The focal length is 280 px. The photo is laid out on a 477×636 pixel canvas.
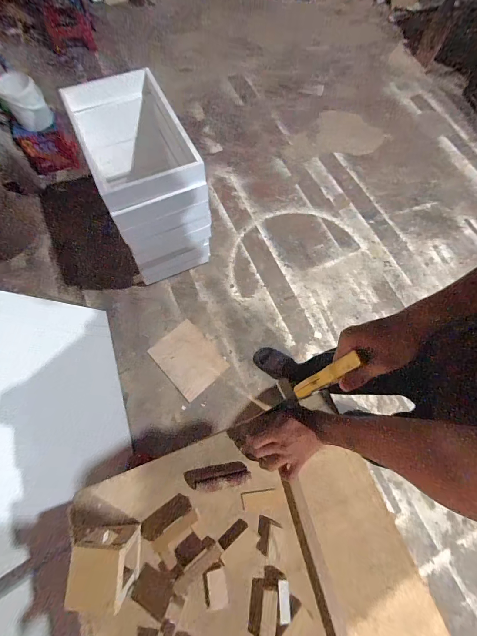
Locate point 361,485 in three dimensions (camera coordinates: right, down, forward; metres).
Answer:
(0.230, 0.314, 0.535)

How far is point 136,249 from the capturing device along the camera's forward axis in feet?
3.946

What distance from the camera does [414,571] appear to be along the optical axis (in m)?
0.487

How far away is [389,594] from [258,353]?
907 mm

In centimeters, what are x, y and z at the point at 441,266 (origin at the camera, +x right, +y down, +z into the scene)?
(107.2, -27.4, 150.2)

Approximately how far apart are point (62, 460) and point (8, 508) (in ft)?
0.611

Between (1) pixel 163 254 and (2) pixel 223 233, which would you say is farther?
(2) pixel 223 233

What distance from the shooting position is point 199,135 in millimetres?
1845

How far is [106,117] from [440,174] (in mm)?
1877

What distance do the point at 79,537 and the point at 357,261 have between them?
1538 millimetres

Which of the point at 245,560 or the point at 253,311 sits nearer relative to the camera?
the point at 245,560

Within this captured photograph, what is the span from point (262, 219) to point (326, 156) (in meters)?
0.642

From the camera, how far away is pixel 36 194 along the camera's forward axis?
169.8cm

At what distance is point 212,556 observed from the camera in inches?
18.41

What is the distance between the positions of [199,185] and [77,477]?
1098 millimetres

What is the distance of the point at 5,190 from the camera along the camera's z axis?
5.306 feet

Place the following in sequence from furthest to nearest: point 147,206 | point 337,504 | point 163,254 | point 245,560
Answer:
point 163,254
point 147,206
point 337,504
point 245,560

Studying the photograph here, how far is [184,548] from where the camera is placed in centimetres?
47.1

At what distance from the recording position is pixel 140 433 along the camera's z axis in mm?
1192

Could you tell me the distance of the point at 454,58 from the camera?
192.8 cm

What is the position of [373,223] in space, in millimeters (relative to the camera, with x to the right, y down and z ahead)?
(751, -528, 1589)

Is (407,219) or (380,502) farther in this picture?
(407,219)

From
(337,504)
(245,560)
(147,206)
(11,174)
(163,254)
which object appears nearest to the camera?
(245,560)
